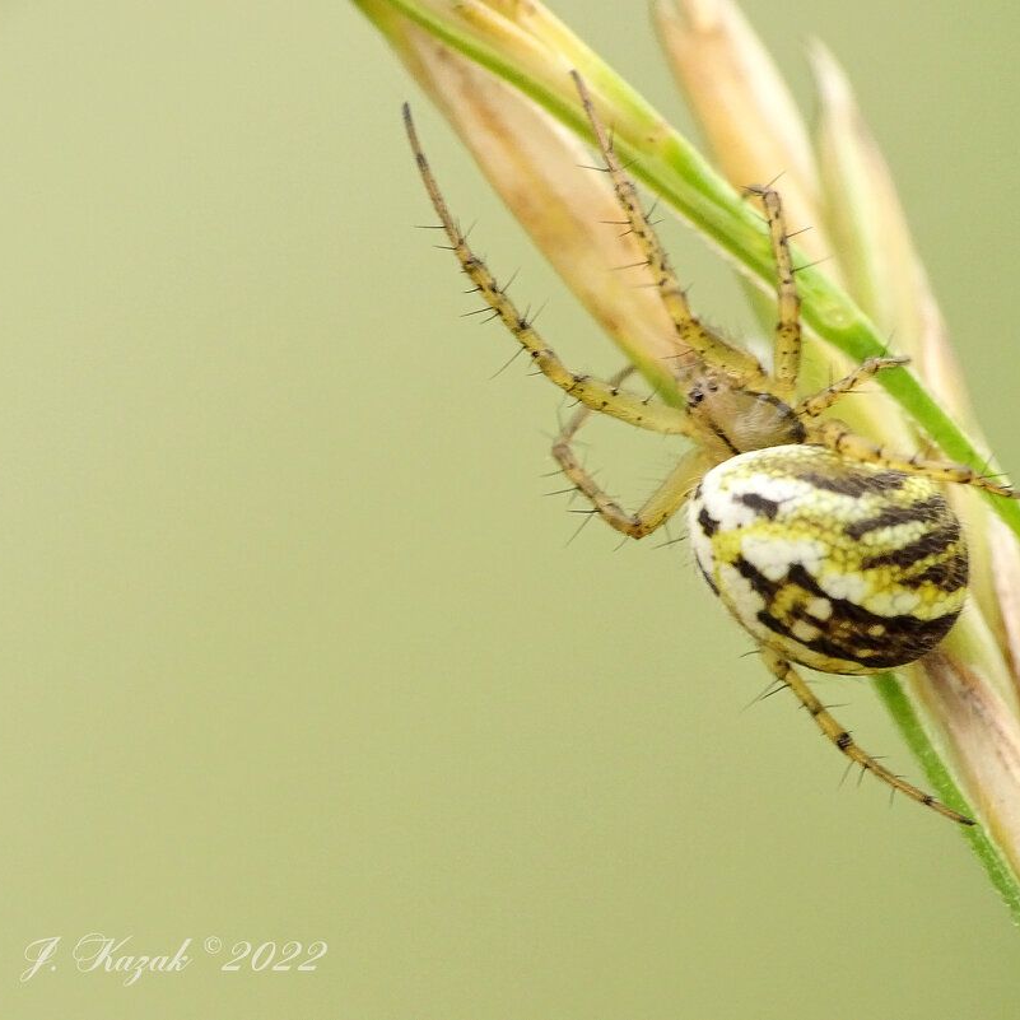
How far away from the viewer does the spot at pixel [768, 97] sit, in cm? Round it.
approximately 2 cm

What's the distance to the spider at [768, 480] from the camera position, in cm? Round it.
approximately 2 cm

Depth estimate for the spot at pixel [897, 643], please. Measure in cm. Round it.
approximately 2 cm

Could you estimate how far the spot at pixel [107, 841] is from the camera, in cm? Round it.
approximately 3 cm

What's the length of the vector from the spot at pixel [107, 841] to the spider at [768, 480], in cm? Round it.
approximately 2 cm

